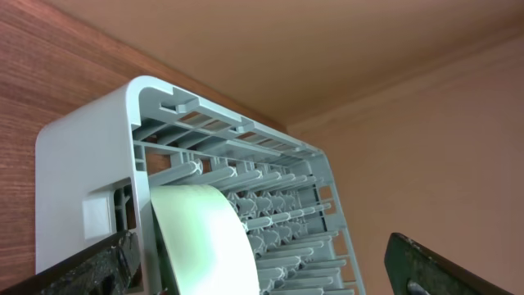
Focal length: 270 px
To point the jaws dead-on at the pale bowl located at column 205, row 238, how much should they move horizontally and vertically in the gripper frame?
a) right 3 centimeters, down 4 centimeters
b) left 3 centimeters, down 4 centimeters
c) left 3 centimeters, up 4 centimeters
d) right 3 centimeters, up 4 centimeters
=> b)
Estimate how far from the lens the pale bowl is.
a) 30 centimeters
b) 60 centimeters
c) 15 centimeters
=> c)
